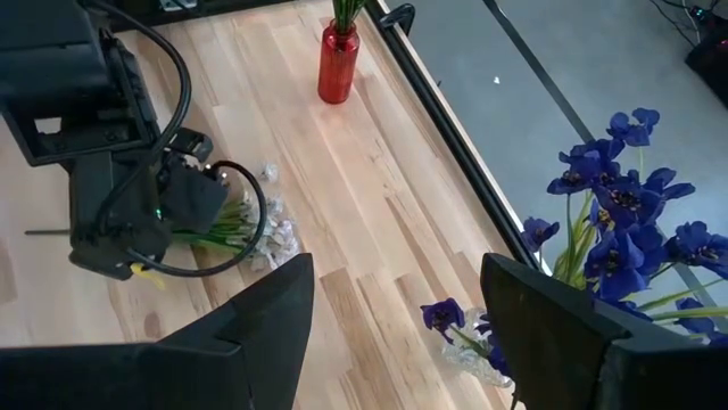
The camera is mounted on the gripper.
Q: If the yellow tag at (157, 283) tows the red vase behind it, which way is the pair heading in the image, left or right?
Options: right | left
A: left
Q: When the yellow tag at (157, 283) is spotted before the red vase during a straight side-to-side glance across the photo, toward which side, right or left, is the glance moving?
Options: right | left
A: right
